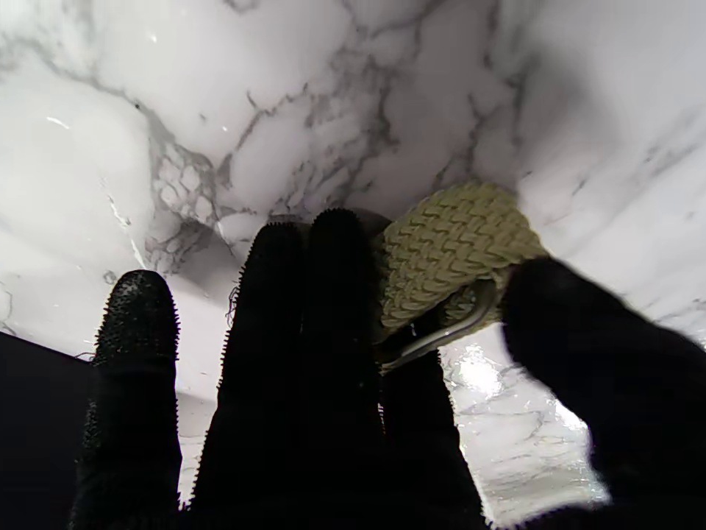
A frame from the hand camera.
**Question:** what depth is the spot at <241, 90> at
(Unit: centimetres) Round it. Say it as you would aloud.
**Answer:** Ten centimetres

**Question:** Please tell me whether the spot at <700, 21> or the spot at <453, 395> is farther from the camera.
**Answer:** The spot at <453, 395>

**Question:** I'd like the distance from the camera to the spot at <31, 297>. (Unit: centimetres) Round it. Say it as you would aloud.
**Answer:** Fifteen centimetres

**Question:** What is the Euclidean distance between the spot at <453, 395> and the spot at <444, 137>? (Unit: centimetres) Round it. Say it as you would aloud.
**Answer:** Eighteen centimetres

**Question:** Estimate the distance that separates the spot at <697, 325> and the spot at <241, 90>. (Unit: centimetres) Round it. Say it as you would aloud.
**Answer:** Twenty-four centimetres

**Question:** Compute the depth of the spot at <548, 190> in camera coordinates. (Unit: centimetres) Round it. Say it as you would aloud.
**Answer:** Thirteen centimetres

**Question:** Roughly how far is the spot at <548, 190> from the spot at <700, 21> in the actual scene? (Unit: centimetres) Round it. Say it as you would aloud.
**Answer:** Five centimetres

**Question:** Is the spot at <444, 137> at a shallower depth than the spot at <697, 325>? (yes/no)
**Answer:** Yes

